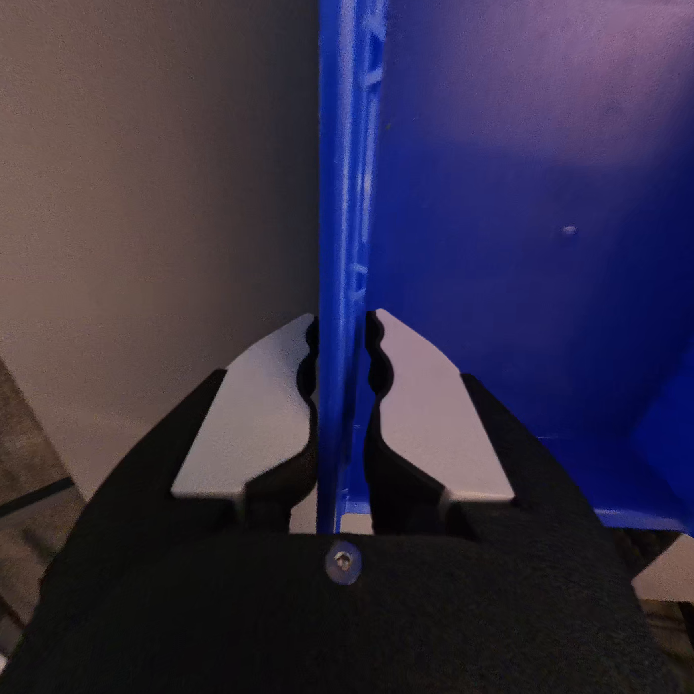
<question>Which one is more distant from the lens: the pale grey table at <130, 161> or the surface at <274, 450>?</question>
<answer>The pale grey table at <130, 161> sits farther back.</answer>
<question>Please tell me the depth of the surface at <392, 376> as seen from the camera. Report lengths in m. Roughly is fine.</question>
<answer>That's 0.09 m.</answer>
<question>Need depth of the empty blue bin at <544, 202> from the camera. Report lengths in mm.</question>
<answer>Close to 143 mm.</answer>
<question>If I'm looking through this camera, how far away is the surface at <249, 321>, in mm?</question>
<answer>It's 178 mm away.</answer>
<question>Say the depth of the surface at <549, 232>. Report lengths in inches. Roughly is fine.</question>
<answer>Looks like 6 in.</answer>
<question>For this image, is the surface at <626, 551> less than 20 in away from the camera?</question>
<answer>yep</answer>
